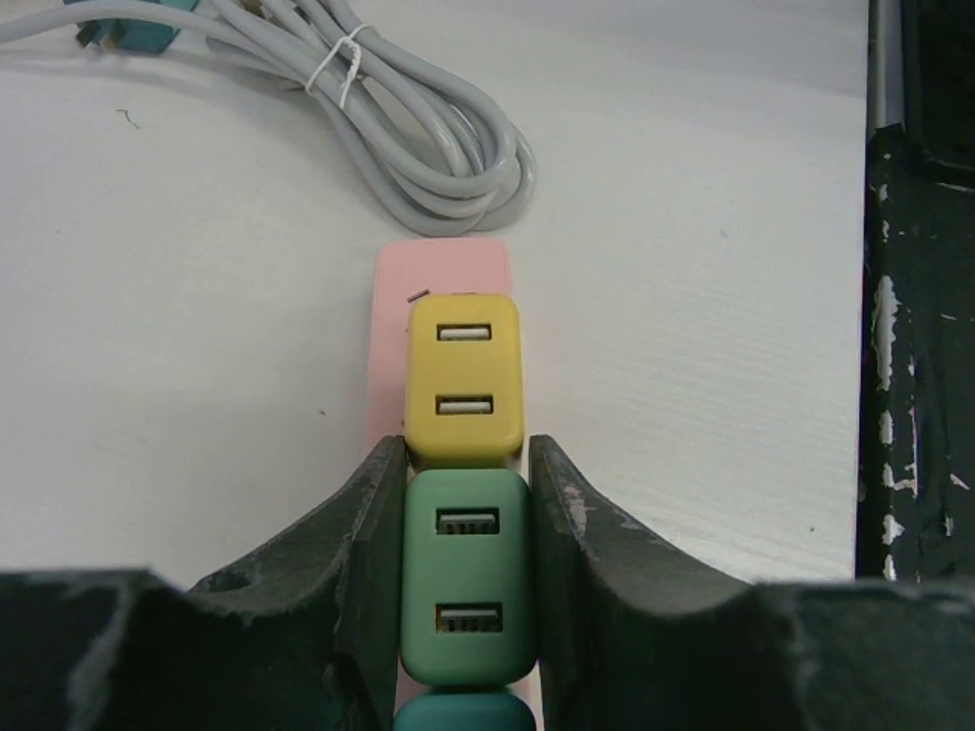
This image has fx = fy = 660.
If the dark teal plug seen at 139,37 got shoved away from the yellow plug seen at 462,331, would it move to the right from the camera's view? No.
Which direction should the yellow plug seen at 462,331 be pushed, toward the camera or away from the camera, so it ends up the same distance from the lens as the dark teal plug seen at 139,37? Away from the camera.
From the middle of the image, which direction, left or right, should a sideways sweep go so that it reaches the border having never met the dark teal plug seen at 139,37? Right.
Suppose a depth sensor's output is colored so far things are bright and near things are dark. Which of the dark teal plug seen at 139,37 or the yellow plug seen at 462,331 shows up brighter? The dark teal plug.
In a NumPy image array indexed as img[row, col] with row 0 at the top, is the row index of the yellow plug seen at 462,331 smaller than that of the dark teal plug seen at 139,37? No.
